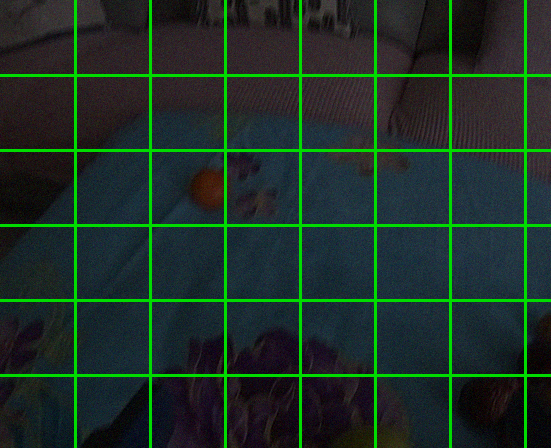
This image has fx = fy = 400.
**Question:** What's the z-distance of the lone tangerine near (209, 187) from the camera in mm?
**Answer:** around 345mm

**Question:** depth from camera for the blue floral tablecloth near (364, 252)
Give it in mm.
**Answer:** around 312mm

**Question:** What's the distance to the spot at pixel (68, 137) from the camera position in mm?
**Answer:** around 649mm

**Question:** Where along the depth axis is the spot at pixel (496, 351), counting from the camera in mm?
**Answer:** around 237mm

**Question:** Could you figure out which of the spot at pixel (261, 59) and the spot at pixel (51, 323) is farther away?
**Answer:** the spot at pixel (261, 59)

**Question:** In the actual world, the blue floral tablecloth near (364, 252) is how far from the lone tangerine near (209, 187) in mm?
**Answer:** around 144mm

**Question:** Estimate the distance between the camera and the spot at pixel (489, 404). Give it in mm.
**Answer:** around 185mm

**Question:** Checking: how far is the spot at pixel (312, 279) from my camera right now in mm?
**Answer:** around 292mm

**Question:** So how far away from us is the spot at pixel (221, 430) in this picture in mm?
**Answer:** around 204mm

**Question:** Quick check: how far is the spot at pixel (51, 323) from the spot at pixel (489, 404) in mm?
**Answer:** around 296mm

